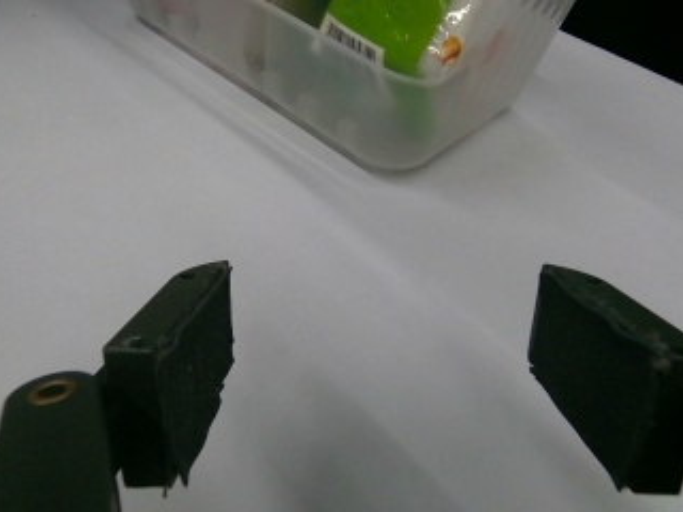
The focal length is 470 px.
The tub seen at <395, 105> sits 18.2 cm from the camera.
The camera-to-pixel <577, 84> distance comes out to 31.4 cm.
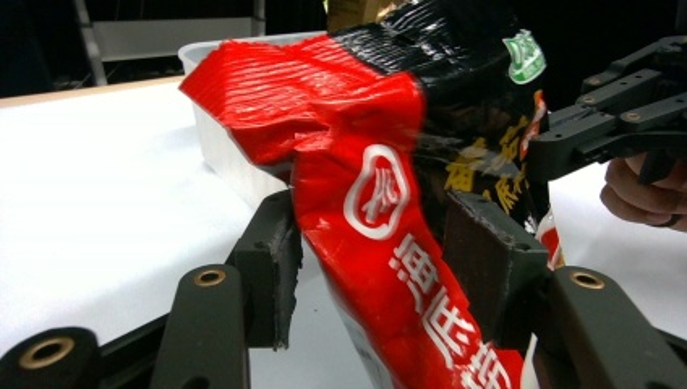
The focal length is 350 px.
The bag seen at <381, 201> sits 9.4 cm from the camera.
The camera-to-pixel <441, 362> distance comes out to 9.3 cm.
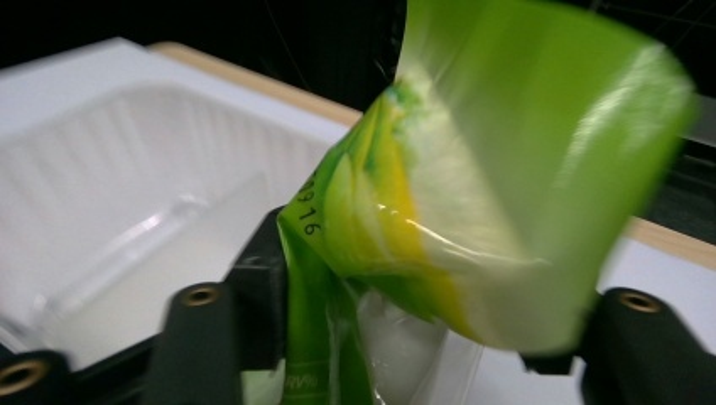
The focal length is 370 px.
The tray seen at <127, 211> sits 24.6 cm from the camera.
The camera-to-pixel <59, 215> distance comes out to 20.9 cm.
